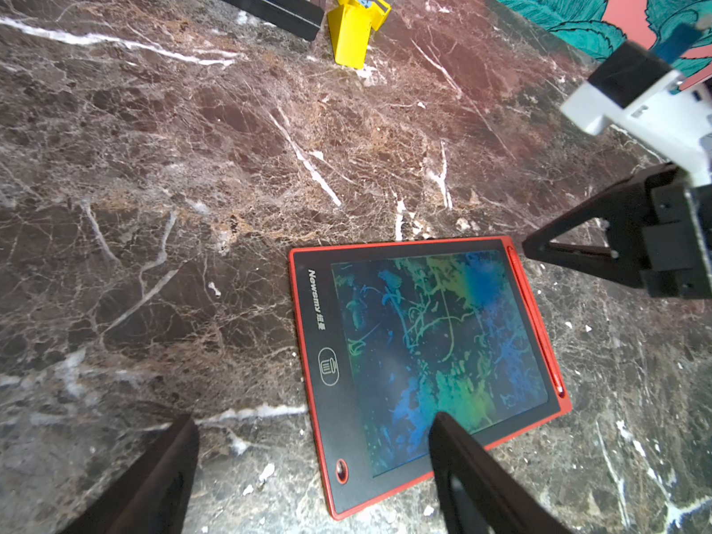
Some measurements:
| the writing tablet at (424, 336) forward offset from the gripper tips along the gripper's pointing direction | 0.103 m |
| sideways offset of the writing tablet at (424, 336) from fingertips | 0.079 m right |
